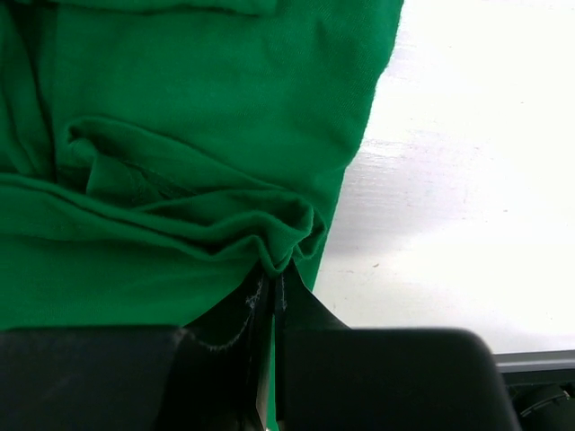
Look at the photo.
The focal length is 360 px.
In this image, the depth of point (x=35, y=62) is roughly four inches.
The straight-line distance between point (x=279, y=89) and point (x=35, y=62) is three inches.
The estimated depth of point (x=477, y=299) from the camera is eight inches.
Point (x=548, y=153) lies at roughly six inches from the camera.
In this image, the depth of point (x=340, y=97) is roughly five inches.
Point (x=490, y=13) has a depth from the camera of five inches.
